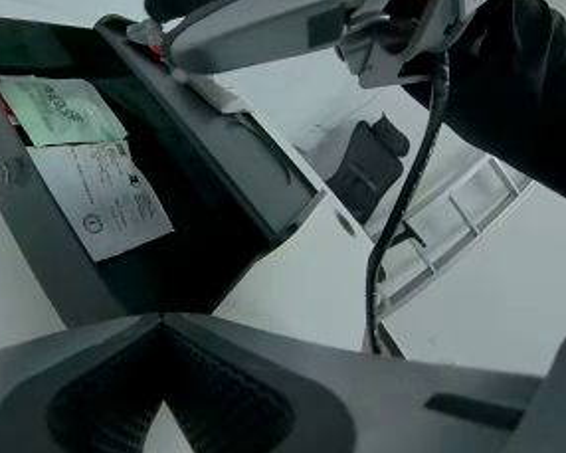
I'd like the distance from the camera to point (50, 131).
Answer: It's roughly 0.151 metres from the lens.
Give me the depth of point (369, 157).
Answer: Somewhere near 2.181 metres.
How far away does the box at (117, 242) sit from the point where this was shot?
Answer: About 0.174 metres from the camera.
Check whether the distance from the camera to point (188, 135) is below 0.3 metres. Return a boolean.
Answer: true
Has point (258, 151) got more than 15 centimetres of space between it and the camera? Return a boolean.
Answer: true
